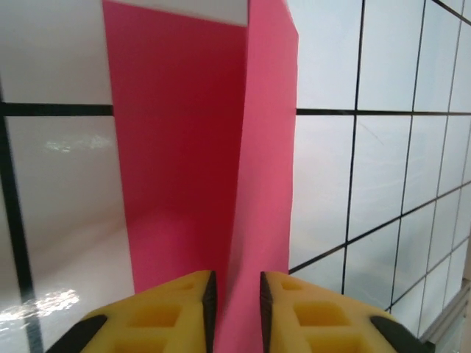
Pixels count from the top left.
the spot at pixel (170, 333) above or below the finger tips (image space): below
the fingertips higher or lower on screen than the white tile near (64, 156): lower
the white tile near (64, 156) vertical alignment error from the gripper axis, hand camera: 1.4 in up
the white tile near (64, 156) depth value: 3.8 in
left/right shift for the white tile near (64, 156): 2.3 in to the left
